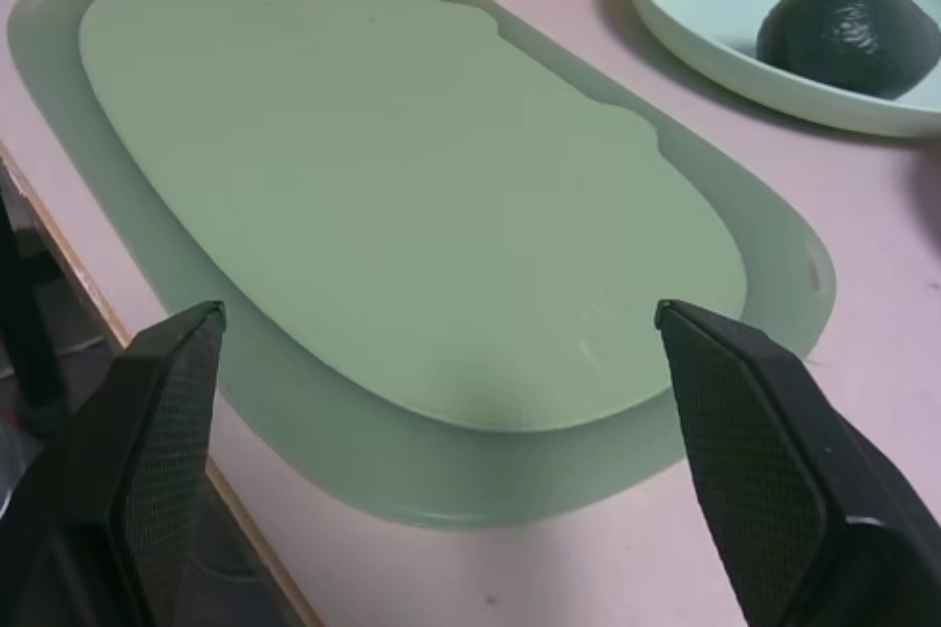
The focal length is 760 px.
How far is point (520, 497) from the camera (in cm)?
18.8
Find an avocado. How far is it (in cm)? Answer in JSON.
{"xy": [846, 29], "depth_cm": 29.4}
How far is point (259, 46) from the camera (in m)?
0.320
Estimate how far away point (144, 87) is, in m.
0.291
